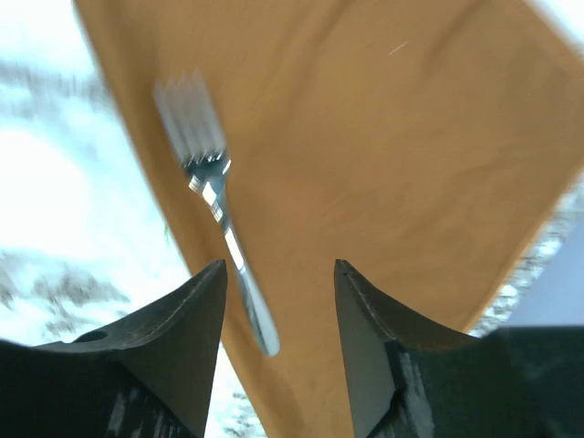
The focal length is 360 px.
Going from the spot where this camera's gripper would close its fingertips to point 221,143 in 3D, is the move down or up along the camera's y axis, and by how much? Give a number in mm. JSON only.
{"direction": "up", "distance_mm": 64}

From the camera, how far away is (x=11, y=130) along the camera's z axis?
0.18 meters

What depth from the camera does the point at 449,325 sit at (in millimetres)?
298

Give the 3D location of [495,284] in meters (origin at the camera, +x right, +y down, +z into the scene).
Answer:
(0.167, 0.053, 0.295)

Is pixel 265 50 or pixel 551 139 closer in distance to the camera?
pixel 265 50

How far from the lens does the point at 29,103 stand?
17.7 cm

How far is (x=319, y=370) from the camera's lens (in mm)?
281

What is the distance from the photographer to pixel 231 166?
21.0 centimetres

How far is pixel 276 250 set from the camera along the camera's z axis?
0.23 m

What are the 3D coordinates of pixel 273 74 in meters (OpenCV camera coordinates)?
(-0.012, -0.081, 0.198)

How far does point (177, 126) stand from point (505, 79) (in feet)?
0.69

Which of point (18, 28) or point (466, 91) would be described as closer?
point (18, 28)

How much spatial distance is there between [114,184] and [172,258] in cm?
5.5

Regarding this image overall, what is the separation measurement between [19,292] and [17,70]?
123 millimetres

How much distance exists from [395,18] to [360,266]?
159 mm

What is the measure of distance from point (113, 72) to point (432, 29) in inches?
7.09

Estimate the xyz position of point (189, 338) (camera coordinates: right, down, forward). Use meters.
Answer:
(-0.028, 0.031, 0.094)

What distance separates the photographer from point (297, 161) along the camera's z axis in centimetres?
21.8

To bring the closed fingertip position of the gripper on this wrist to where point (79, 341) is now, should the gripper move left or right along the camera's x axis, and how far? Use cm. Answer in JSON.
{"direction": "left", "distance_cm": 3.8}

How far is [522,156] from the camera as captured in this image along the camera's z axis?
0.26 m

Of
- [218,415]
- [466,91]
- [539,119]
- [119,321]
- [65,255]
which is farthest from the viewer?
[218,415]

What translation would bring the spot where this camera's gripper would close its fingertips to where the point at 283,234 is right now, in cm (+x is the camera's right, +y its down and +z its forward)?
(-0.1, -1.1, 8.4)

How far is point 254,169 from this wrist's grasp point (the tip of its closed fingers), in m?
0.08

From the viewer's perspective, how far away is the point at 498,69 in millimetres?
230

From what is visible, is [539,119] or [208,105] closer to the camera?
[208,105]

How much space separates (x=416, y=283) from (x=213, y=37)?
8.53 inches

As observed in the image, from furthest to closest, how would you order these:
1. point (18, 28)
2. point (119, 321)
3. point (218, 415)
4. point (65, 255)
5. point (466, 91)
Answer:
point (218, 415), point (466, 91), point (65, 255), point (18, 28), point (119, 321)
